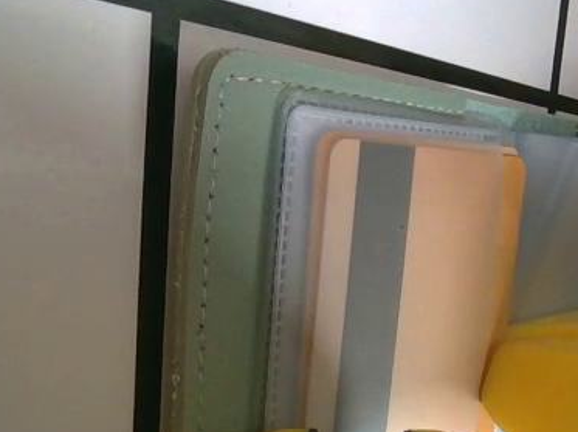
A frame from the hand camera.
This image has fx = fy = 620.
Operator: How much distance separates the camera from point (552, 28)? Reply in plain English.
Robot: It's about 13.8cm away.
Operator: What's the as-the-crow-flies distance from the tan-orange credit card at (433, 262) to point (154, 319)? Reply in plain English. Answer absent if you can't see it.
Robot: They're about 4.9cm apart.
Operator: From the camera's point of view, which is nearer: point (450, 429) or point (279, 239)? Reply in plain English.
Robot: That's point (279, 239).
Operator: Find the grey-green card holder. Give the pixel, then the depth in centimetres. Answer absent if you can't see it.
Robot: (231, 246), 8.7cm
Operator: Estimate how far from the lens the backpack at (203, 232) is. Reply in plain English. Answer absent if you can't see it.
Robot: absent
